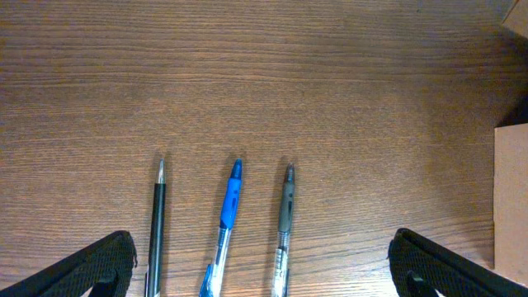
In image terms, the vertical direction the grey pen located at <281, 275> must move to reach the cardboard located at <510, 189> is up.
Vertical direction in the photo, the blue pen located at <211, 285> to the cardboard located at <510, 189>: up.
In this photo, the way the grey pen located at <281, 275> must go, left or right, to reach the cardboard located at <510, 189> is right.
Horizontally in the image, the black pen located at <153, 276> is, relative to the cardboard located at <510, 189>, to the left.
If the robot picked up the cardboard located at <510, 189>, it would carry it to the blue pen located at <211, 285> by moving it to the left in the frame.
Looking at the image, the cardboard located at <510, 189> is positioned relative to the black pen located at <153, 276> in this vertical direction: up.
